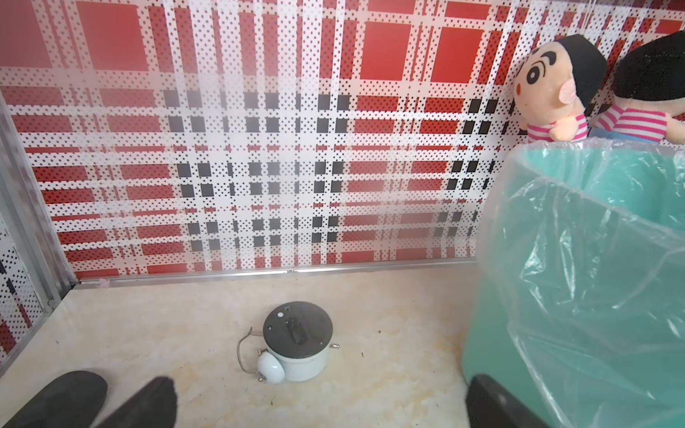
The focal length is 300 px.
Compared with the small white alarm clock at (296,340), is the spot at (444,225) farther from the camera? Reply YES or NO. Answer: YES
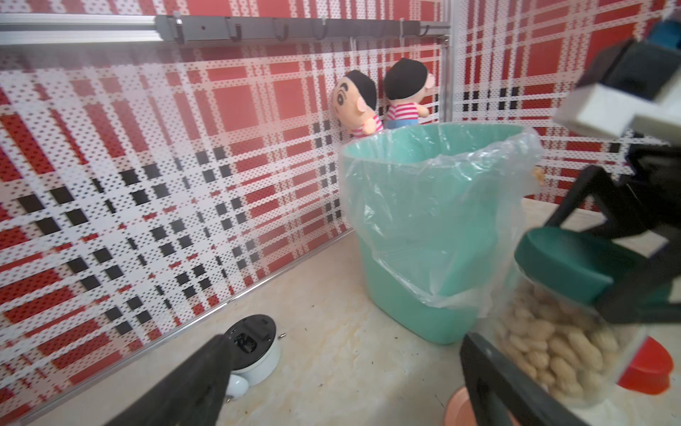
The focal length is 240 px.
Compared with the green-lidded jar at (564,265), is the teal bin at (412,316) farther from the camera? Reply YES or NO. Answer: YES
